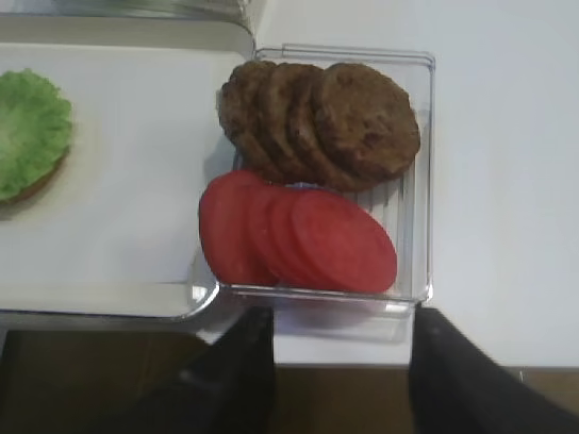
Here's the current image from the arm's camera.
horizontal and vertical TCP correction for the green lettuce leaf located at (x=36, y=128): 23 centimeters to the left and 1 centimeter up
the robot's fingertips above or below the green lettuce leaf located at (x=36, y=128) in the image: below
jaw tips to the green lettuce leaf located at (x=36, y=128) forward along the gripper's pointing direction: 29 centimeters
